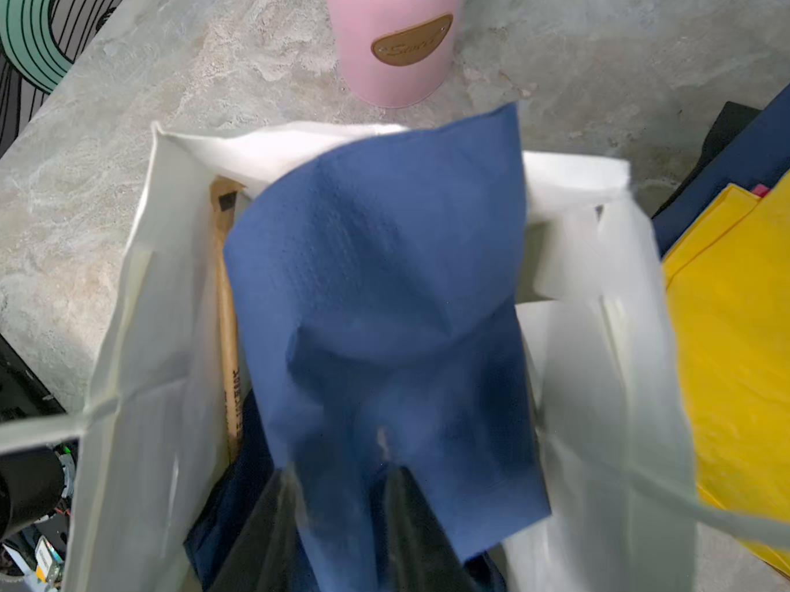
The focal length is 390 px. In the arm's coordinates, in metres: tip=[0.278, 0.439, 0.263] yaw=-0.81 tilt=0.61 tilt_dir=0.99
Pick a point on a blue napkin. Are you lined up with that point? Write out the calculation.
Blue napkin: at (375, 251)
Where the gripper would land if it went straight down: (380, 368)
Error right in the picture ≈ 0.011 m
Error up in the picture ≈ 0.053 m
Picture right, in the arm's axes = (cos(yaw), sin(yaw)) = (cos(-0.81), sin(-0.81)) = (0.689, -0.724)
Picture up, in the arm's axes = (-sin(yaw), cos(yaw)) = (0.724, 0.689)
Move = error right · picture right + error up · picture up = 0.011 · (0.689, -0.724) + 0.053 · (0.724, 0.689) = (0.046, 0.029) m
New position = tip + move = (0.278, 0.439) + (0.046, 0.029) = (0.324, 0.468) m
Length of the move = √(0.046² + 0.029²) = 0.054 m
Lined up (within 0.02 m)? 0.054 ≥ 0.02, so no
